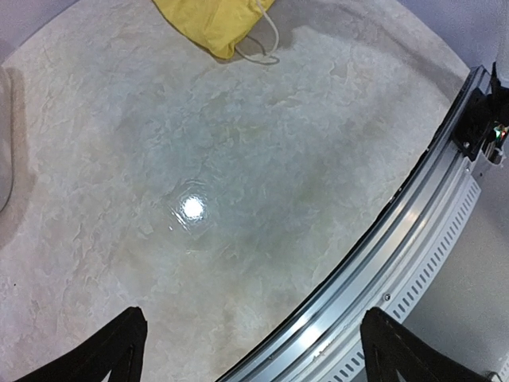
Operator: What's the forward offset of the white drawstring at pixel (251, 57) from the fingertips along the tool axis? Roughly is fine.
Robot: approx. 38 centimeters
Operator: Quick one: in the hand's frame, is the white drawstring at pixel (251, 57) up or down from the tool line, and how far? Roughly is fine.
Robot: up 11 centimeters
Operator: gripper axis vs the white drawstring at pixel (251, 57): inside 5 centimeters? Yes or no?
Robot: no
